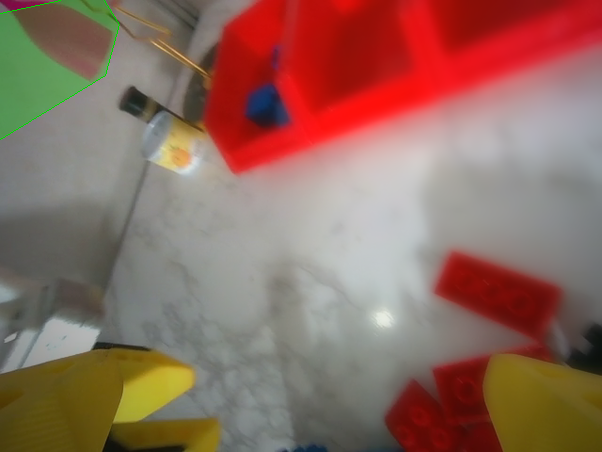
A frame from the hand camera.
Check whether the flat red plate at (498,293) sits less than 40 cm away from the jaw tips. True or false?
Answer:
true
